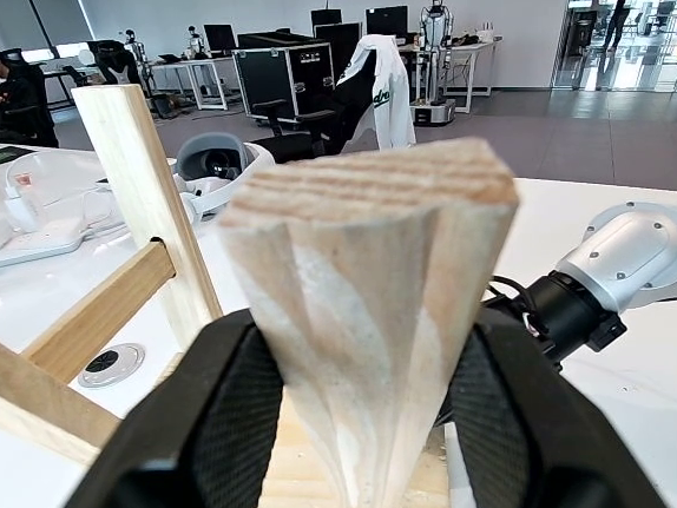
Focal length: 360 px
distance from camera to the wooden leg near x=365, y=285? Measure in m. Roughly is fine.
Depth: 0.06 m.
From the camera's viewpoint, is the surface at x=446, y=382 closer in than the surface at x=620, y=382?
Yep.
What's the range from the camera to the surface at x=114, y=224? Measure in m. Roughly is fine.
0.56 m.
Distance from camera: which is greater, the surface at x=97, y=345 or the surface at x=209, y=400?
Probably the surface at x=97, y=345.
